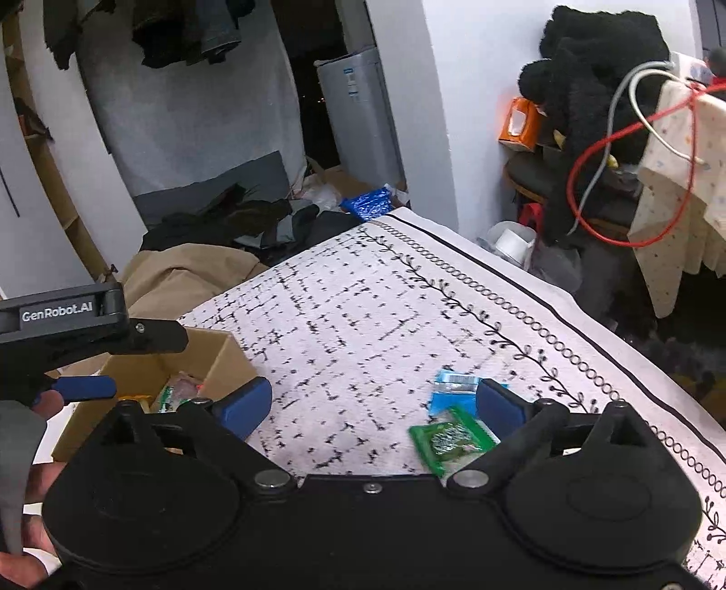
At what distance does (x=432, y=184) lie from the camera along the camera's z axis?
34.11 inches

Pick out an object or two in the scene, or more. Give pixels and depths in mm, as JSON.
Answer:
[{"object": "blue packet", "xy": [452, 387], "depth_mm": 274}, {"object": "green packet", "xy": [449, 440], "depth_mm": 222}, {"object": "box", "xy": [223, 359], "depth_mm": 263}, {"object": "white fridge", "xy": [359, 114], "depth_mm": 1175}]

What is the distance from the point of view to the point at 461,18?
55.2 cm

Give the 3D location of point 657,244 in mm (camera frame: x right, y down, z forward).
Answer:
(495, -94, 427)

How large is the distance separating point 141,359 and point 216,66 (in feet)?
5.49

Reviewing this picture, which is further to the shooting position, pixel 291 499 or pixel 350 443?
pixel 350 443

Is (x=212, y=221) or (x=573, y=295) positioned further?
(x=212, y=221)

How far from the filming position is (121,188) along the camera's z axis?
1.26 metres

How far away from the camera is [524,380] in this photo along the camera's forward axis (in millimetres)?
269

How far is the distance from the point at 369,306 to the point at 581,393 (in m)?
0.25

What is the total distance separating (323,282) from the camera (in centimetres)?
44.0

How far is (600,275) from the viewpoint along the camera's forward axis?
0.62m

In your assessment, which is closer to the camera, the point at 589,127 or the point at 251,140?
the point at 589,127

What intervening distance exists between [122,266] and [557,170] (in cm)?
192.7

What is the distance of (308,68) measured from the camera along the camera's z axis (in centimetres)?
155.1

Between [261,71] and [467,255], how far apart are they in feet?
5.54

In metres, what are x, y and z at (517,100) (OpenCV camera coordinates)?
(0.371, -0.506, 0.700)

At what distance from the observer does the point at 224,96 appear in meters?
1.41
